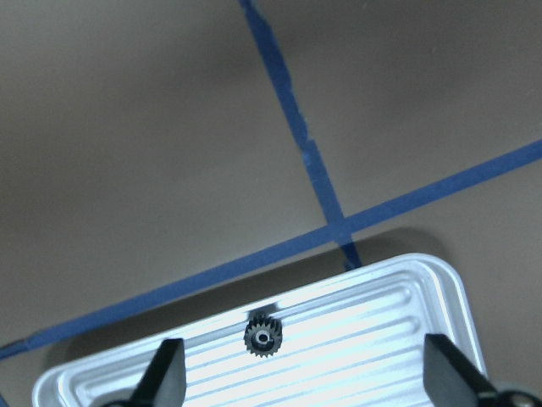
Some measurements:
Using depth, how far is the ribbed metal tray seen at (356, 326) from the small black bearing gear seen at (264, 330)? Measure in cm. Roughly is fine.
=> ~5 centimetres
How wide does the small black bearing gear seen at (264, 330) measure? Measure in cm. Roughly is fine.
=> ~2 centimetres
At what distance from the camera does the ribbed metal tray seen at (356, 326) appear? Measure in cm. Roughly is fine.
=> ~23 centimetres
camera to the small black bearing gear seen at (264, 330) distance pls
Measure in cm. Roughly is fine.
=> ~22 centimetres
